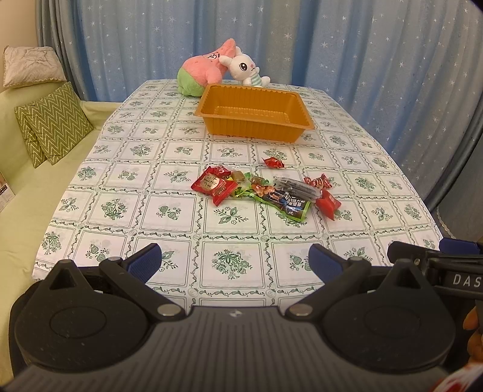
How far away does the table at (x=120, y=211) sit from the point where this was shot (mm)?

341

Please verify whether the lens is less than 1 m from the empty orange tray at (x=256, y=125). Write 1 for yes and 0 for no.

1

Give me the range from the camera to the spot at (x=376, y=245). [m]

0.324

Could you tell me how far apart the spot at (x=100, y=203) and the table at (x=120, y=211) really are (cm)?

5.0

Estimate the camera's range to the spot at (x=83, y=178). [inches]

15.1

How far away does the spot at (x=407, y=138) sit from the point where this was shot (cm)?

99.8

